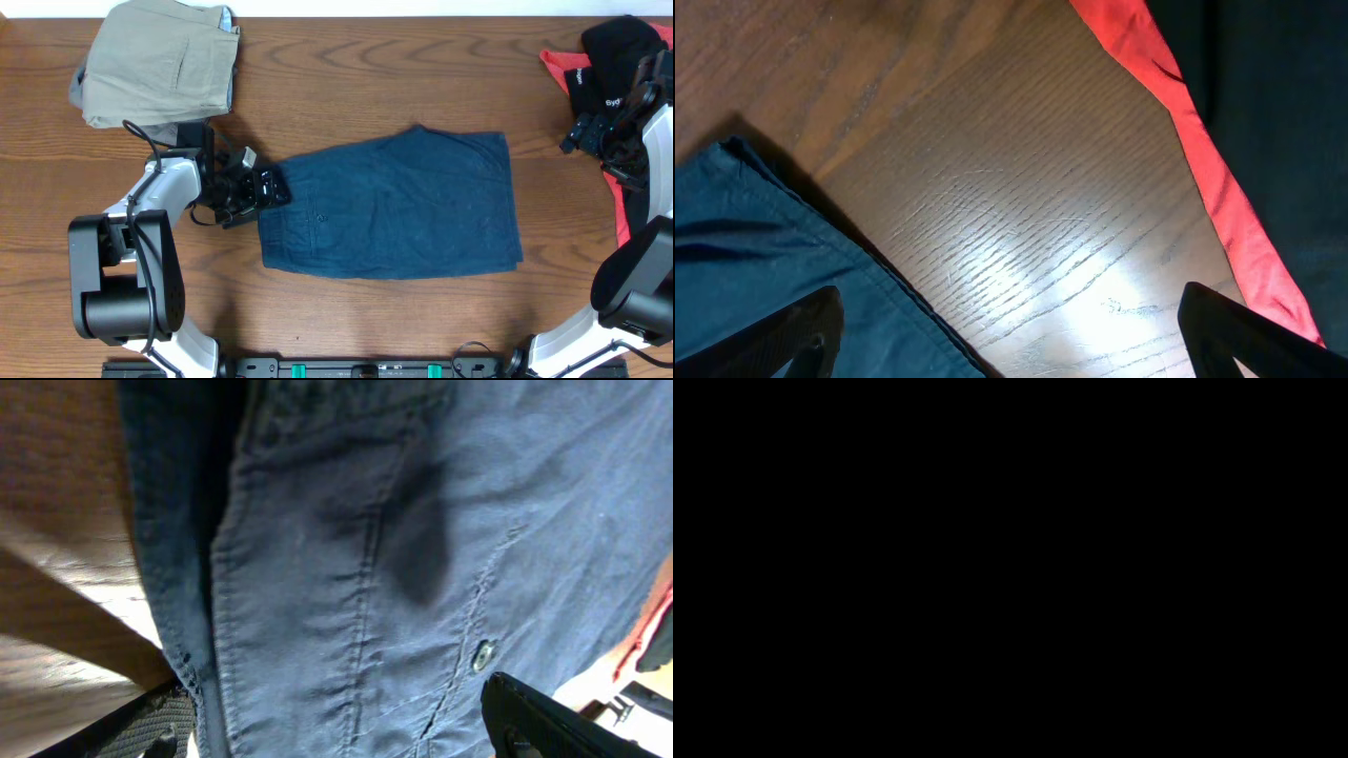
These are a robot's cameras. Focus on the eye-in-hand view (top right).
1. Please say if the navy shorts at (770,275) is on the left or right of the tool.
left
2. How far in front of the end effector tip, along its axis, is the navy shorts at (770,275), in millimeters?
~112 mm
